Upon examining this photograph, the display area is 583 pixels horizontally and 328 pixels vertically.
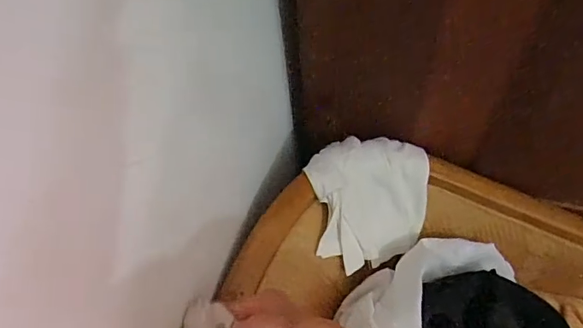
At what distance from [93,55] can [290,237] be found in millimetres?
386

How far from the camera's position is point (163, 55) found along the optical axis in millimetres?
342

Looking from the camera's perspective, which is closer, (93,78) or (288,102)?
(93,78)

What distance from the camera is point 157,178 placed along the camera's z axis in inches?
14.55

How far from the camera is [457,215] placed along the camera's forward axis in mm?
706

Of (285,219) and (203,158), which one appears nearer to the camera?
(203,158)

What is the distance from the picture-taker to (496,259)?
709 millimetres

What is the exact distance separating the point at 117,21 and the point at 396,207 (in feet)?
1.605

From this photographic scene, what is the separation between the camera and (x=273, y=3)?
0.555 meters

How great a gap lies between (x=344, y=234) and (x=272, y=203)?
11.5cm

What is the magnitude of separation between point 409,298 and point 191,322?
283 millimetres

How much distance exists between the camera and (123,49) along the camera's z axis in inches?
11.11

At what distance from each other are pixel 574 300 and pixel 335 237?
46.5cm

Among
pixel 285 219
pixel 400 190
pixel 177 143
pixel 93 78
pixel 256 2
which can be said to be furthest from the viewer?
pixel 400 190

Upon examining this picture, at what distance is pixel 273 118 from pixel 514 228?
1.277 ft

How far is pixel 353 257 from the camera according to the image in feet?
2.147

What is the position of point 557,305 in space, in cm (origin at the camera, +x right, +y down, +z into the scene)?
(44.3, 23.5, 80.5)

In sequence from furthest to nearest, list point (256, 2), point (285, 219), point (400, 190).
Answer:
point (400, 190) > point (285, 219) > point (256, 2)

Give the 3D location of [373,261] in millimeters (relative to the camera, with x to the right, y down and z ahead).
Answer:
(114, 137, 679)

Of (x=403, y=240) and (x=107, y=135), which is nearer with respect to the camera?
(x=107, y=135)

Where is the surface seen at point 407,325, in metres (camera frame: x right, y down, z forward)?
(0.138, 0.192, 0.577)

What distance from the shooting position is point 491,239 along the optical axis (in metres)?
0.728

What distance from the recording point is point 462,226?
0.712 metres
